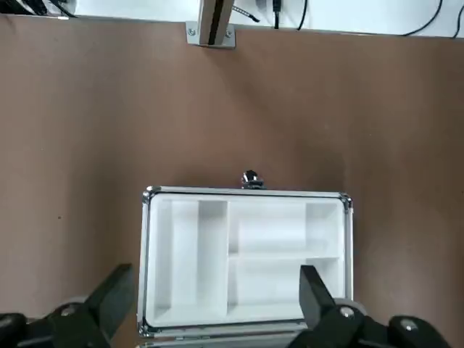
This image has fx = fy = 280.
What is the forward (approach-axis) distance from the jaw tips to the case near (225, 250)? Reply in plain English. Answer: Moving straight along its axis, the tool tip reaches the level of the case near (225, 250) after 7.1 in.
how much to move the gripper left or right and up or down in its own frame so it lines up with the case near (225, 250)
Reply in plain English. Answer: In the tool frame, pointing the fingers straight at the case near (225, 250) calls for a shift of 0.2 in to the left and 2.4 in down.
